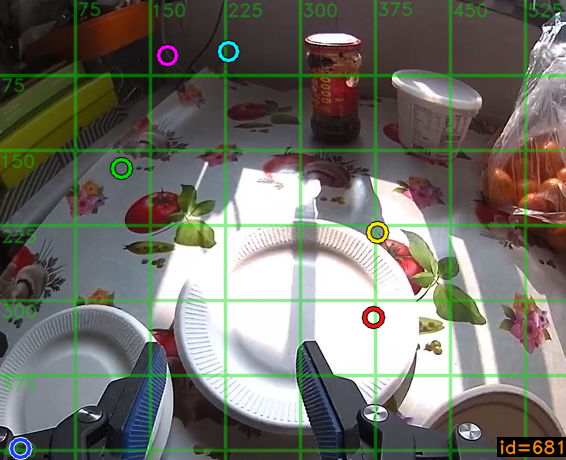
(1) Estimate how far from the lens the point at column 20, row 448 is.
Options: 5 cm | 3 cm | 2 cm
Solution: 5 cm
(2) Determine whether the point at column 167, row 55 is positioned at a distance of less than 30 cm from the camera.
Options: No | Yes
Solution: No
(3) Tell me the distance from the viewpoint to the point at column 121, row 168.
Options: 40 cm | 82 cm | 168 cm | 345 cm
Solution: 40 cm
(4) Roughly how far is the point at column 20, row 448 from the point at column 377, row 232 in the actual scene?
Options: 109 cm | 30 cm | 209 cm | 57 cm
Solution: 30 cm
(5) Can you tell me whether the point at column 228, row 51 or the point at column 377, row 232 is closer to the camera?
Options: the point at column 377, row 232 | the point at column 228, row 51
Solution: the point at column 377, row 232
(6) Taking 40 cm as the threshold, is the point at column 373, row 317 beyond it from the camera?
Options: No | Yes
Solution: No
